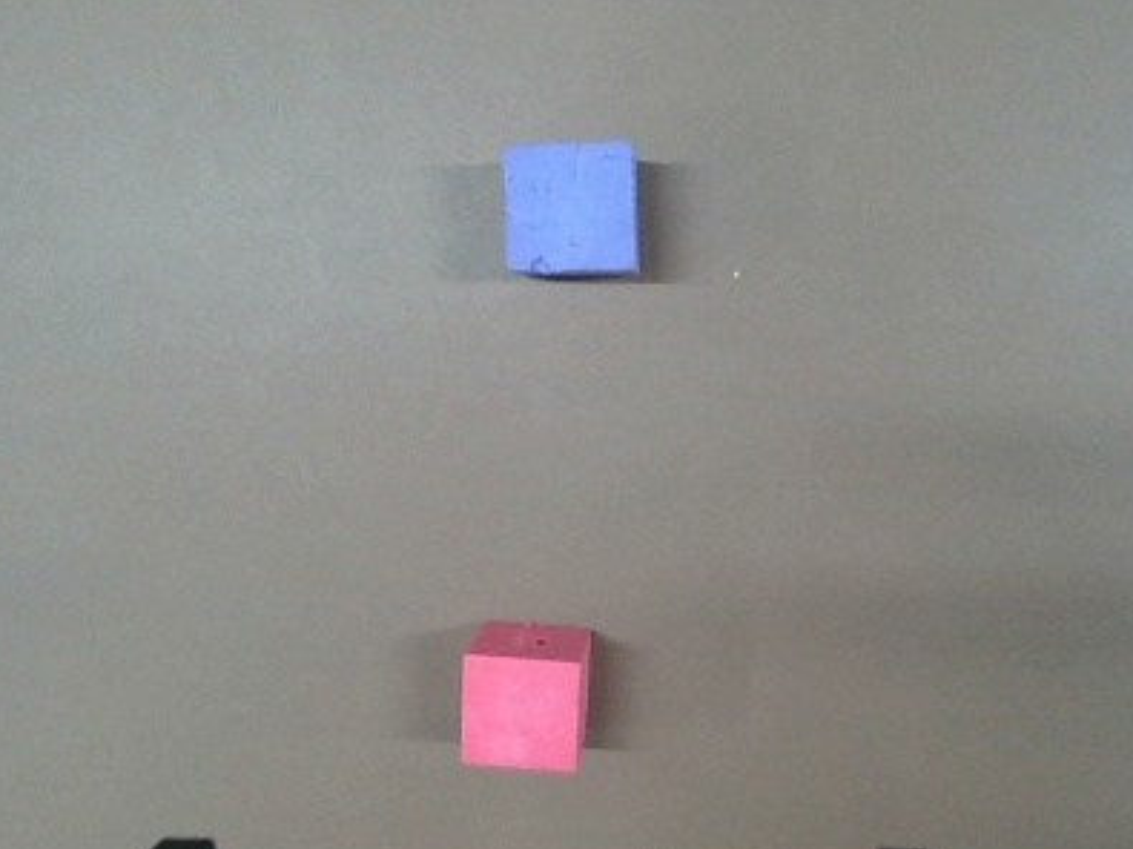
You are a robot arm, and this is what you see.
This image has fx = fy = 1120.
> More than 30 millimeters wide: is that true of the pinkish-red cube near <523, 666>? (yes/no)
yes
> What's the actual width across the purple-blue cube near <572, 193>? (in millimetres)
61 millimeters
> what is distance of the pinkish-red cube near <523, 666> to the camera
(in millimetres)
561 millimeters
